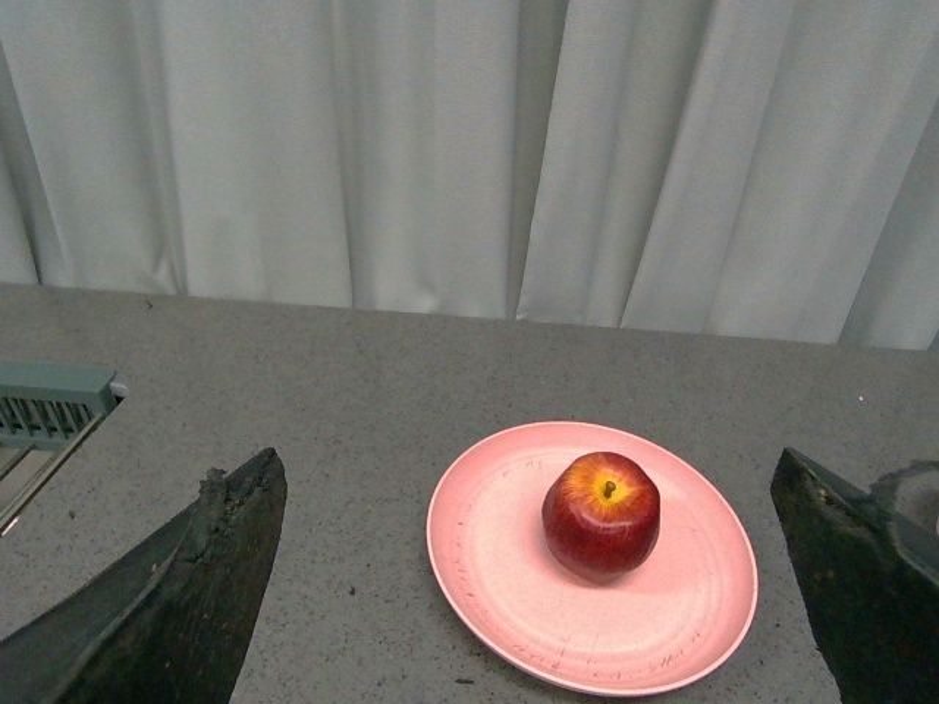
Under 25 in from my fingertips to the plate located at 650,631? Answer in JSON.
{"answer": true}

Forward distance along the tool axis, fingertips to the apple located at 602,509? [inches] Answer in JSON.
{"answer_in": 8}

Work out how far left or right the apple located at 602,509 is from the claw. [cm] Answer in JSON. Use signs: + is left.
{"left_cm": -7}

